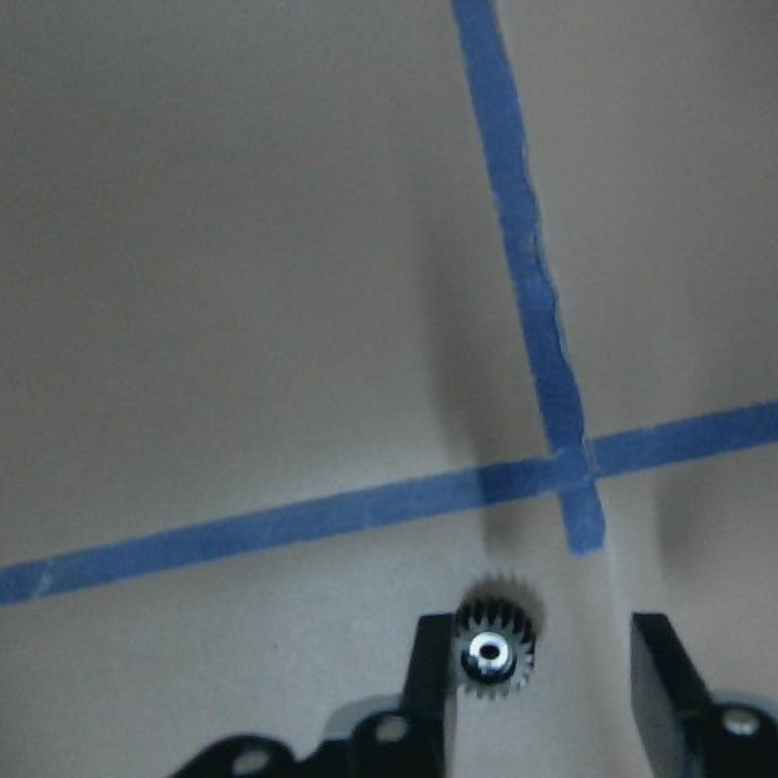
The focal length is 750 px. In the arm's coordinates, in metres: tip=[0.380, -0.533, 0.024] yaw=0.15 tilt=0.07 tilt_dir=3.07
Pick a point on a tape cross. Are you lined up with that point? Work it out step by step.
Tape cross: at (579, 470)
Spot straight below the gripper: (542, 610)
Offset right in the picture ≈ 0.009 m
Offset up in the picture ≈ 0.035 m
Picture right, in the arm's axes = (cos(yaw), sin(yaw)) = (cos(0.15), sin(0.15)) = (0.989, 0.149)
Picture up, in the arm's axes = (-sin(yaw), cos(yaw)) = (-0.149, 0.989)
Move = offset right × picture right + offset up × picture up = 0.009 × (0.989, 0.149) + 0.035 × (-0.149, 0.989) = (0.004, 0.036) m
New position = tip + move = (0.380, -0.533) + (0.004, 0.036) = (0.384, -0.497) m
Length of the move = √(0.004² + 0.036²) = 0.036 m
Lined up (within 0.02 m)? 0.036 ≥ 0.02, so no
